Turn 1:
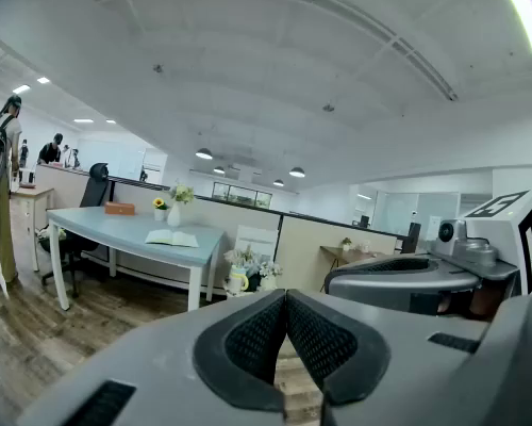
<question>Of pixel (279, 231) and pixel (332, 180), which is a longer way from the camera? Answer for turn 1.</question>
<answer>Looks like pixel (332, 180).</answer>
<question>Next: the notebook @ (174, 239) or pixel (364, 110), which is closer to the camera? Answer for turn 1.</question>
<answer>The notebook @ (174, 239) is closest.</answer>
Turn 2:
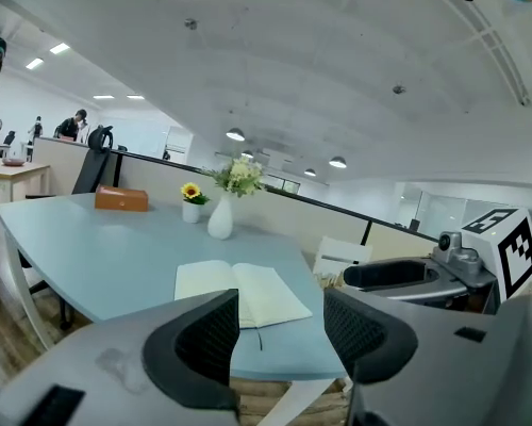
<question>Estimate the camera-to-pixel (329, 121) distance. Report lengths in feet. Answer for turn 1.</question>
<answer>12.1 ft, roughly.</answer>
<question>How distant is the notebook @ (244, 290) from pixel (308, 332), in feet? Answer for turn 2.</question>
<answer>About 0.6 ft, straight-line.</answer>
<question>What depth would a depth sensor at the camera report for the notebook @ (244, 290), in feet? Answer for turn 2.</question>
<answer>That's 1.2 ft.</answer>
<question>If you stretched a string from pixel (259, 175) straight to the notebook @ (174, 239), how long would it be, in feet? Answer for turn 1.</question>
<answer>About 19.3 ft, straight-line.</answer>
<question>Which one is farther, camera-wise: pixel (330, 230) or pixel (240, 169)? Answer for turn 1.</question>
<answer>Pixel (240, 169), by depth.</answer>
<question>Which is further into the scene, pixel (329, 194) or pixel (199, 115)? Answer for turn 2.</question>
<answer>Pixel (329, 194) is further.</answer>
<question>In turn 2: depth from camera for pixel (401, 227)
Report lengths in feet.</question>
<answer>I'd estimate 3.4 ft.</answer>
